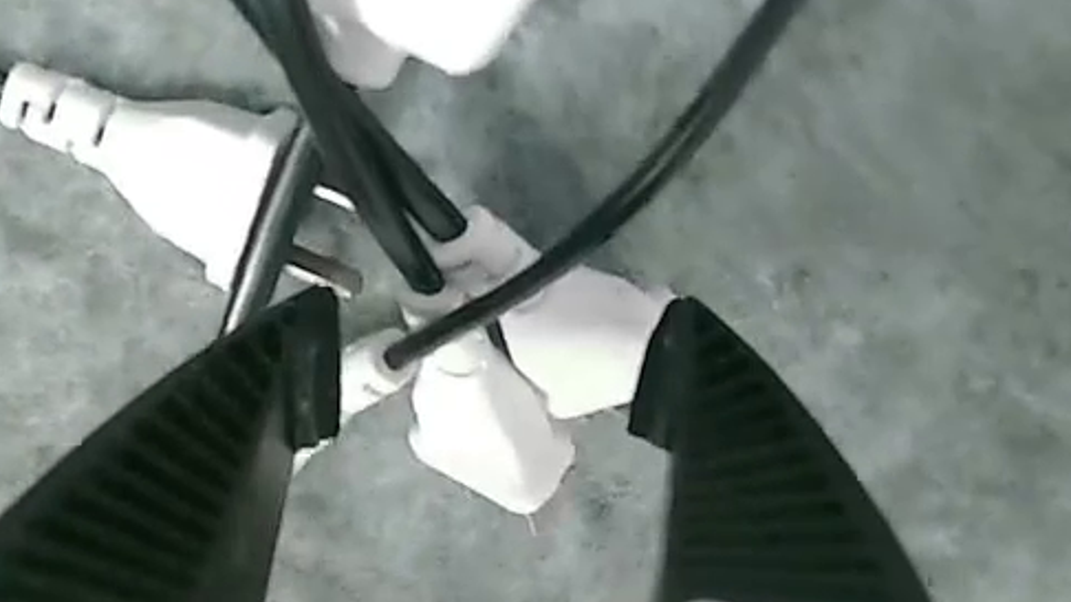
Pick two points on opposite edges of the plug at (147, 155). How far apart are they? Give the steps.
True span ≈ 3.8 cm
Opposite edges: (0, 96), (259, 201)
Span in the image = sqrt((259 - 0)^2 + (201 - 96)^2) = 279 px
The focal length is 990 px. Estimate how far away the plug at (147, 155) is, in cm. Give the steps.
Distance = focal length * true span / span in the image = 990 * 3.8 / 279 = 13.5 cm
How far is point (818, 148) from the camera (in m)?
0.13
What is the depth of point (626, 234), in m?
0.14
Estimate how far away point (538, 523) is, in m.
0.17
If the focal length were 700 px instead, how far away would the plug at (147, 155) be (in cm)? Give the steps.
Distance = focal length * true span / span in the image = 700 * 3.8 / 279 = 9.5 cm
